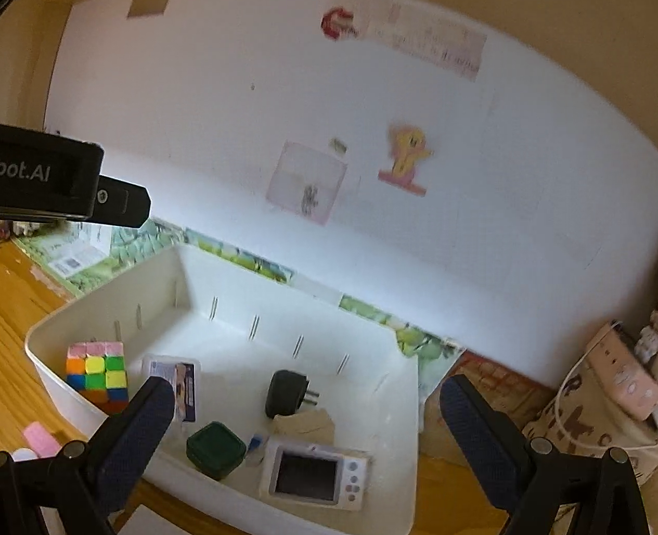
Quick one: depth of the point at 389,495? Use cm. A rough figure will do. 20 cm
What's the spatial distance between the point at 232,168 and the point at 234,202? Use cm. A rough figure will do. 4 cm
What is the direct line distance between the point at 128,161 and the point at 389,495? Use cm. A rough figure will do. 49 cm
